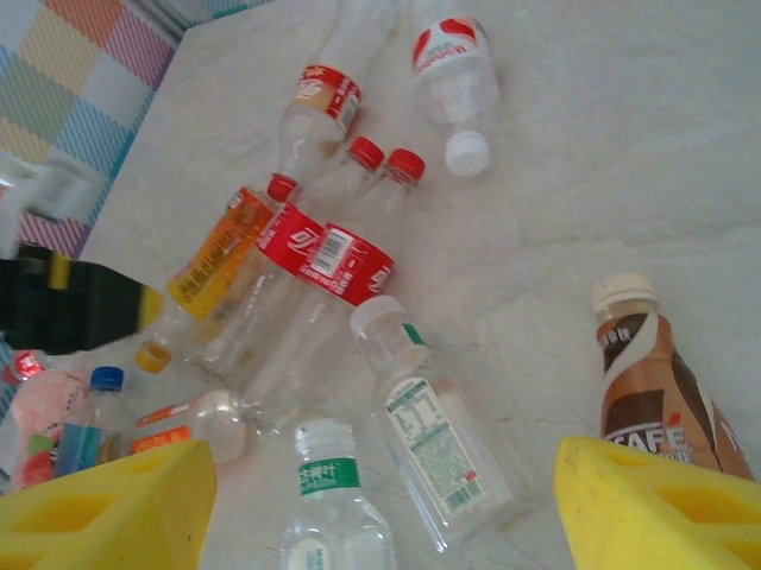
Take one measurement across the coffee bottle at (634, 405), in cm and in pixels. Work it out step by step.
Physical size ≈ 5.1 cm
Opposite edges: (601, 424), (692, 373)
Size in pixels = √((692 − 601)² + (424 − 373)²) = 104 px
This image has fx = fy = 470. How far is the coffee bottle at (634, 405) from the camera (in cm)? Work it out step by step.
Depth = focal length × physical size / size in pixels = 470 × 5.1 / 104 = 23.0 cm
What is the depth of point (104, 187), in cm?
75.8
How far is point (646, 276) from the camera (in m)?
0.285
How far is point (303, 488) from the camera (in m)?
0.302
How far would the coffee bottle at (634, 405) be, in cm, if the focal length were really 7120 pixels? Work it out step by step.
Depth = focal length × physical size / size in pixels = 7120 × 5.1 / 104 = 349.2 cm
